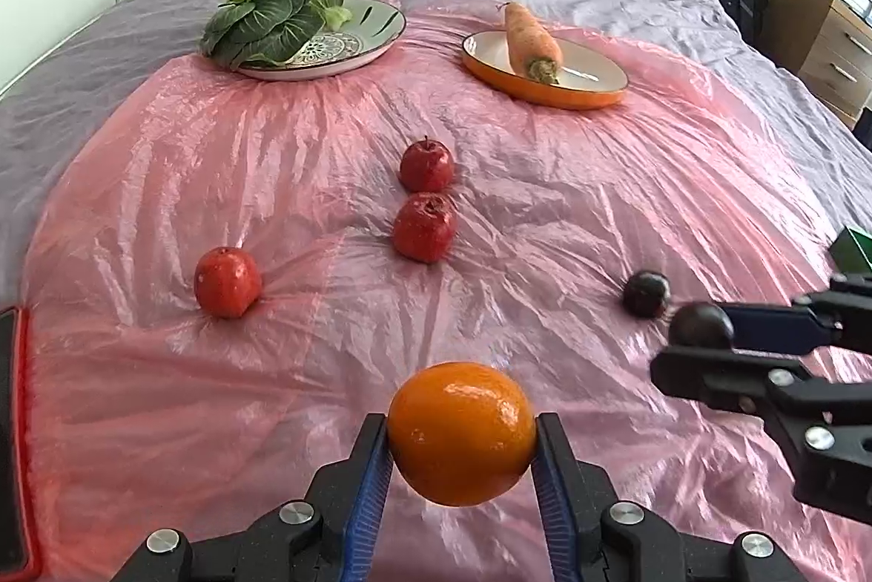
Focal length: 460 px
Prompt: With a gradient filter shading the upper part of the frame, which of the orange at <461, 422> or the carrot receives heavier shading?
Response: The carrot.

Prompt: Pulling a blind down over this picture from the top, which disappears first: the carrot or the orange at <461, 422>?
Response: The carrot.

Prompt: Towing the apple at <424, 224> and the orange at <461, 422> away from the lens together, is the apple the trailing one?
Response: No.

Prompt: If the carrot and the orange at <461, 422> were towed in a line straight toward the camera, would the carrot be in front?
Response: No.

